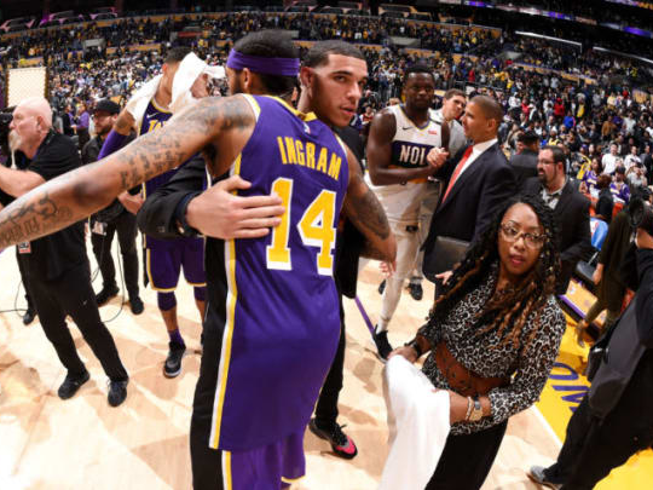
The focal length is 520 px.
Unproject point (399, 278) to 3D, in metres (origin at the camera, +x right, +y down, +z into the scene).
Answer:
(0.56, 0.26, 4.06)

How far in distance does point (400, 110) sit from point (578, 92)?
19447mm

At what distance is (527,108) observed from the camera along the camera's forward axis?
1733 centimetres

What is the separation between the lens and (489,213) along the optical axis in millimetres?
3489

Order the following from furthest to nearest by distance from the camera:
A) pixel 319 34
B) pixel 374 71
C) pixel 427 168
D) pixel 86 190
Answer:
pixel 319 34, pixel 374 71, pixel 427 168, pixel 86 190

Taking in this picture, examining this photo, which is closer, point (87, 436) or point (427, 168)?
point (87, 436)

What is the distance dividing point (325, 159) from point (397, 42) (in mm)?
32513

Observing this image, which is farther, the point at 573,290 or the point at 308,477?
the point at 573,290

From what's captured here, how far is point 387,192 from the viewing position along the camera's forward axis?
4178 mm

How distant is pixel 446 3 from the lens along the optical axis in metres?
35.6

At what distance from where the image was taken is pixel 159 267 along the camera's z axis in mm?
3538

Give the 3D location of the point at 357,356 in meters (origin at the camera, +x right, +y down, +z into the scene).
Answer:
(0.24, 0.89, 4.17)

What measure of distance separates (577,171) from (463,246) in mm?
10620

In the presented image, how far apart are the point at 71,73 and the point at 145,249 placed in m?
27.2

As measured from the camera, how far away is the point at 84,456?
293cm

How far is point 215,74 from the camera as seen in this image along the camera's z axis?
337cm

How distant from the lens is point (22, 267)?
122 inches

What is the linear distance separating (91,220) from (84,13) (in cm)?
3992

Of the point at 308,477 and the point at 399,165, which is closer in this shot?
the point at 308,477

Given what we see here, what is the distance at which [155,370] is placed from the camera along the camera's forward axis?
3.80 meters

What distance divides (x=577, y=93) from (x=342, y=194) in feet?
70.4

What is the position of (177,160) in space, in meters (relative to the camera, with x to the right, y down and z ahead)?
(-0.38, -0.22, 1.32)

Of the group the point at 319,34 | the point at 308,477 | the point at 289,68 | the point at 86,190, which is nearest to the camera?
the point at 86,190
